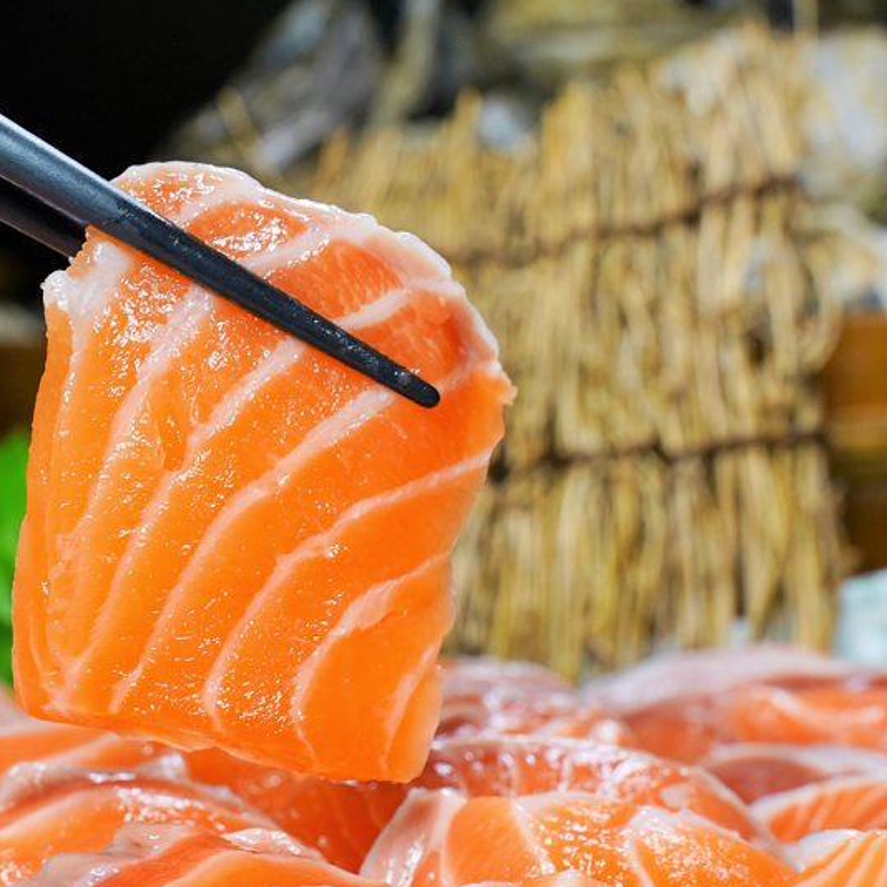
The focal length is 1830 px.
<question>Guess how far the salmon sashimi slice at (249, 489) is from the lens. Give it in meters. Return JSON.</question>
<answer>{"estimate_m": 0.203}</answer>
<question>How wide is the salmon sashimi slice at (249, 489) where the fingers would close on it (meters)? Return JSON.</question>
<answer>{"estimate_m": 0.049}</answer>
